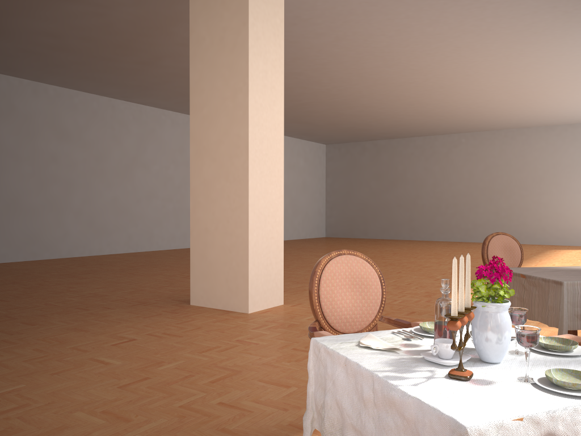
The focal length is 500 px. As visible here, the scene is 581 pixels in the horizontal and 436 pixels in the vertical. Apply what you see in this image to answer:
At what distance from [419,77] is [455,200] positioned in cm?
882

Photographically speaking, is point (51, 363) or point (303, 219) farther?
point (303, 219)

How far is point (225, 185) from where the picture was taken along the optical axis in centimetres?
562

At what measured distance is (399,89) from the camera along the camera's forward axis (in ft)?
39.0

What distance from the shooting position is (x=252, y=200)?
18.0 ft

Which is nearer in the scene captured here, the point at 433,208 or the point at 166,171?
the point at 166,171

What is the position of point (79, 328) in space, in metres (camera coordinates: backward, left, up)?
(-4.74, 1.99, -0.99)

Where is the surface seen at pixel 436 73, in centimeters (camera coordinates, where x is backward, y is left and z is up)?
(-1052, -304, 315)

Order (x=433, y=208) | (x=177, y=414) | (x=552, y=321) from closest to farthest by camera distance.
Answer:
(x=177, y=414)
(x=552, y=321)
(x=433, y=208)

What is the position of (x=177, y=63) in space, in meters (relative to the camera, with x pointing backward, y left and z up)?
(-9.87, 2.22, 3.14)

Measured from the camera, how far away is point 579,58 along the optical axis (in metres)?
9.49

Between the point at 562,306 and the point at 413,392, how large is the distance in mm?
2383

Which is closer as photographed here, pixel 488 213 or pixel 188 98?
pixel 188 98

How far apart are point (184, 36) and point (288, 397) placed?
6.96m

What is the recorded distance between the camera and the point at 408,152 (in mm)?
19662

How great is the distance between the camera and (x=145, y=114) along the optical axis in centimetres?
1378

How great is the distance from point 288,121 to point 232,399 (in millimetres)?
13843

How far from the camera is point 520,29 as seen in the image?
7.96 m

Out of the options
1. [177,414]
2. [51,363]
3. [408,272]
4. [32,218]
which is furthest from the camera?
[32,218]

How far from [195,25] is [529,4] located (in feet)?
15.2

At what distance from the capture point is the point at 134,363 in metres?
3.68

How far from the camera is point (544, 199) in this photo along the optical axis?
16981 mm

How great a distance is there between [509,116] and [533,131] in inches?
98.0
